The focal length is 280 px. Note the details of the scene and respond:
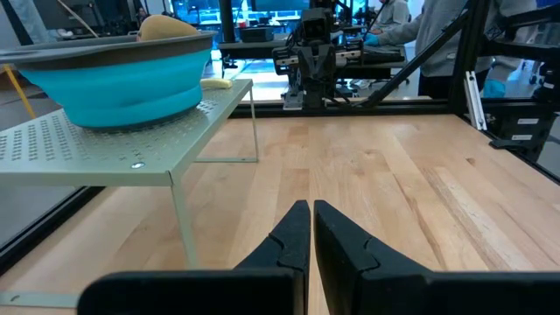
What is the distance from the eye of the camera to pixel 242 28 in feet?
4.000

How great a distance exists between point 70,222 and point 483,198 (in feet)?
1.933

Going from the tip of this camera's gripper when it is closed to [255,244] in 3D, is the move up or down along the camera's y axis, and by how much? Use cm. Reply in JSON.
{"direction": "down", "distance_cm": 8.3}

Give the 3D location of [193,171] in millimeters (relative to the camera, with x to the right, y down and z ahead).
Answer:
(-163, 20, 520)

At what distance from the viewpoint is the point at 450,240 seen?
0.332 metres

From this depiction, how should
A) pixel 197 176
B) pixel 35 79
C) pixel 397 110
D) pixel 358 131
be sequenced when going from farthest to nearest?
pixel 397 110, pixel 358 131, pixel 197 176, pixel 35 79

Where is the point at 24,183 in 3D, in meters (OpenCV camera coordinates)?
(-0.198, 0.018, 0.214)

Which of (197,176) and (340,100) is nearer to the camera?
(197,176)

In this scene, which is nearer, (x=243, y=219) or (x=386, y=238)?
(x=386, y=238)

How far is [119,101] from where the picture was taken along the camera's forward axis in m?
0.247

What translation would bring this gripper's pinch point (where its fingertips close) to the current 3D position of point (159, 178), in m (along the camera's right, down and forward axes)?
(-0.097, -0.006, 0.090)

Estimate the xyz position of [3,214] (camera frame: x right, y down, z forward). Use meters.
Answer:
(-0.364, 0.071, 0.365)

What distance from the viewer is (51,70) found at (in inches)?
8.43

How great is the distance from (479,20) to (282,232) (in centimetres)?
78.5

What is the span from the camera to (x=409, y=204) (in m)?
0.398

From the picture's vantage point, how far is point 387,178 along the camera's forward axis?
1.514 ft

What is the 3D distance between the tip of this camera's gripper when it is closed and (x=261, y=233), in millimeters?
265

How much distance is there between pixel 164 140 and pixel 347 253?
22.3 centimetres

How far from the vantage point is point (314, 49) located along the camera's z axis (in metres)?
0.565

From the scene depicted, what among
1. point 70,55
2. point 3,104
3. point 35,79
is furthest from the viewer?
point 3,104

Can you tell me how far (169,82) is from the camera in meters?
0.261

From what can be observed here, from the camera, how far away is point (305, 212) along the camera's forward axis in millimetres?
94

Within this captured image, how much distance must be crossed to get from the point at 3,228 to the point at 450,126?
0.819m

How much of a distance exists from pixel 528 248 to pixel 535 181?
0.578ft

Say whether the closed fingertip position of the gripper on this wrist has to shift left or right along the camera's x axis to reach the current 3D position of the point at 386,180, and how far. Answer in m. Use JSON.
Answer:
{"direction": "right", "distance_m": 0.158}

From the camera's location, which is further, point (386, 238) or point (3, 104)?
point (3, 104)

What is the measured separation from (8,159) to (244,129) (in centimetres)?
48.8
